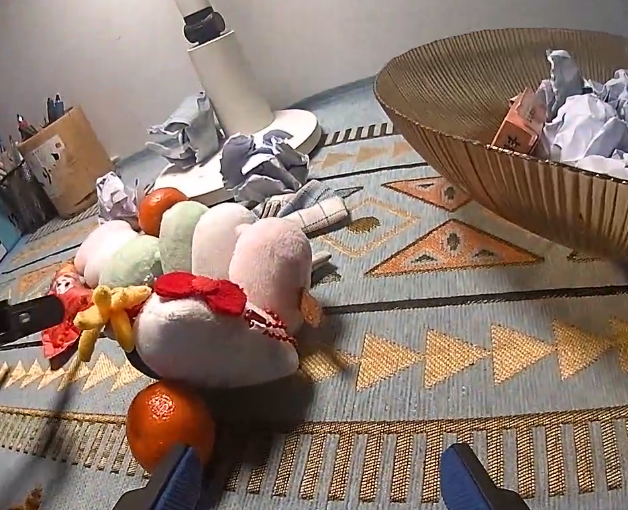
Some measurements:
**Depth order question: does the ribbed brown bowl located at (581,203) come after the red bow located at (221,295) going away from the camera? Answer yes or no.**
No

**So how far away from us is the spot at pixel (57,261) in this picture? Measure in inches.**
Around 14.8 inches

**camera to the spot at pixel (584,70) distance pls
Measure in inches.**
Around 10.1 inches

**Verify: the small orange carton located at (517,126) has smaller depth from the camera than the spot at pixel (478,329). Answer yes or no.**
No

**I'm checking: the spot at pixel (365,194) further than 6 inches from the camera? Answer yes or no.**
Yes

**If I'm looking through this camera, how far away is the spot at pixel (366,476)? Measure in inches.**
Around 4.9 inches

